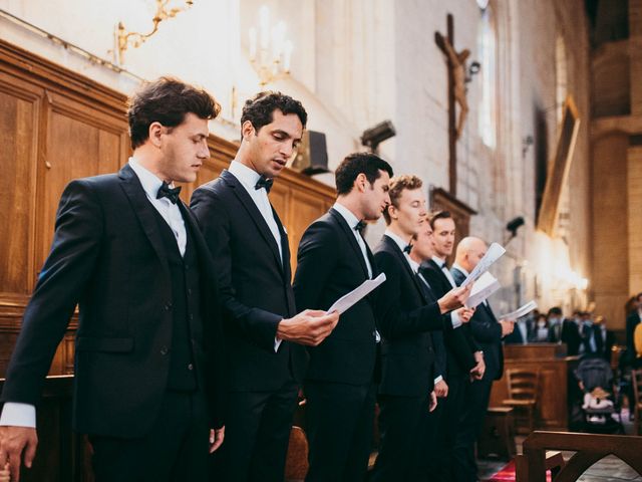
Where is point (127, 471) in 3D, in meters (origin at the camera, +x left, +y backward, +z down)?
(0.47, -2.10, 0.57)

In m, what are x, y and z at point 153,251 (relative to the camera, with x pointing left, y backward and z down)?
(0.44, -2.22, 0.03)

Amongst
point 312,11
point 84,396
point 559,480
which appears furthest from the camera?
point 312,11

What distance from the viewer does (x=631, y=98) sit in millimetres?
26938

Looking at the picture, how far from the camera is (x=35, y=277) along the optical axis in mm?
4910

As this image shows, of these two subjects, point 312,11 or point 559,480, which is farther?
point 312,11

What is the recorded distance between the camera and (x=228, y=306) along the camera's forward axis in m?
2.60

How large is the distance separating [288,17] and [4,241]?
550 cm

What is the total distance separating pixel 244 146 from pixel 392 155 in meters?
7.22

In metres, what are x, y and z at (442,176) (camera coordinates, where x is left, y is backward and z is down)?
(-1.74, -12.16, -0.92)

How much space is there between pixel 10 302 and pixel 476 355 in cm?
276

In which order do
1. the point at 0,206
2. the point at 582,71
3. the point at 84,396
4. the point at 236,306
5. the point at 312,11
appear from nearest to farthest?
the point at 84,396
the point at 236,306
the point at 0,206
the point at 312,11
the point at 582,71

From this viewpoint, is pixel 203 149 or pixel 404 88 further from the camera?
pixel 404 88

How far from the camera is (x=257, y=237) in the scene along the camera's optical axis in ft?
9.07

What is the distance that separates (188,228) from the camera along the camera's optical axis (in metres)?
2.42

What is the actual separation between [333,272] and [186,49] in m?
3.64

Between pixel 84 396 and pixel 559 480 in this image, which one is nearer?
pixel 84 396

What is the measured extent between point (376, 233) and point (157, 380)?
7685 mm

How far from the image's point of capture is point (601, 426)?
31.2ft

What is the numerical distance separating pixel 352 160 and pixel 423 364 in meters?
1.04

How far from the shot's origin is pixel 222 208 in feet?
8.99

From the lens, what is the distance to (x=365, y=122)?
32.9 feet

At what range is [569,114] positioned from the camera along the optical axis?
61.0ft
